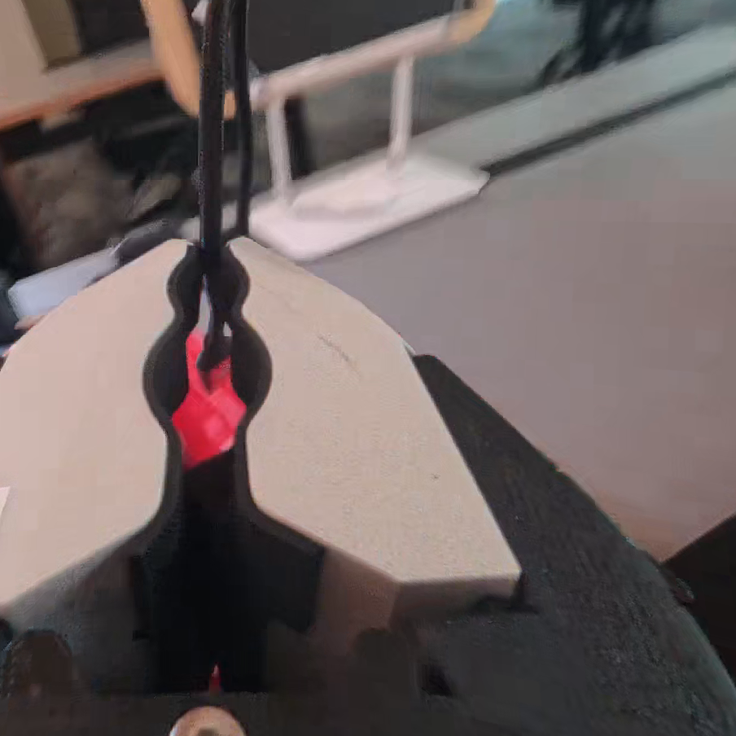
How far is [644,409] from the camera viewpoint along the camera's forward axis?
0.42m

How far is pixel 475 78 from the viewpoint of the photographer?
365.3 cm

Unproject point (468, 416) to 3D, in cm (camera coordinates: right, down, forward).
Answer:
(1.1, 0.6, 9.1)

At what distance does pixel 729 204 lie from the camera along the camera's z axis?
1.988ft

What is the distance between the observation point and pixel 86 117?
1.65 metres

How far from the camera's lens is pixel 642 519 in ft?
1.18

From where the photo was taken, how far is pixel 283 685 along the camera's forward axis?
286mm

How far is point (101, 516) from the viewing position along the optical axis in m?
0.07

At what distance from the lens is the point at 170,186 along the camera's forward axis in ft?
9.72

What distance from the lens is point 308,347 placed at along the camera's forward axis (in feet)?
0.32
